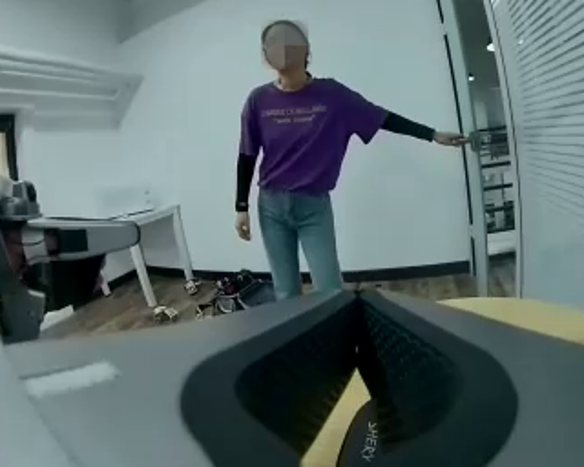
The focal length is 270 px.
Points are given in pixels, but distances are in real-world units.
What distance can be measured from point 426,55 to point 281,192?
129.7cm

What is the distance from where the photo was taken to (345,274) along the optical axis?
2.166m

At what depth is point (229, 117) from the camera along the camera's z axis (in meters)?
2.071

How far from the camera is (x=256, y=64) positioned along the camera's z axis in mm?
1833

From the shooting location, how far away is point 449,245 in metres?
1.755

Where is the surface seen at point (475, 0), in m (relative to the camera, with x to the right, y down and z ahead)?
(1.317, -1.691, 1.254)

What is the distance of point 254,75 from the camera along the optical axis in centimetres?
186.8

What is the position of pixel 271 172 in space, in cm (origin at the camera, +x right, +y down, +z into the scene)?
(-8.9, -24.2, 110.8)

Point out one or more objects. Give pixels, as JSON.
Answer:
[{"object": "case", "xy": [365, 462]}]

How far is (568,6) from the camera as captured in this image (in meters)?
0.239

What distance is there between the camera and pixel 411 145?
1.607 metres

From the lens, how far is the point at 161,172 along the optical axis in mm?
2550

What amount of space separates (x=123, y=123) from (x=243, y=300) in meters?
2.167

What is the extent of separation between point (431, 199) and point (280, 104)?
1251mm

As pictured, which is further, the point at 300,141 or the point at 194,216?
the point at 194,216

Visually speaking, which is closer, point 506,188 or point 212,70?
point 506,188

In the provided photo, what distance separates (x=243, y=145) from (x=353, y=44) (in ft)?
3.707

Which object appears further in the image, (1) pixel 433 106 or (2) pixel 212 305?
(2) pixel 212 305
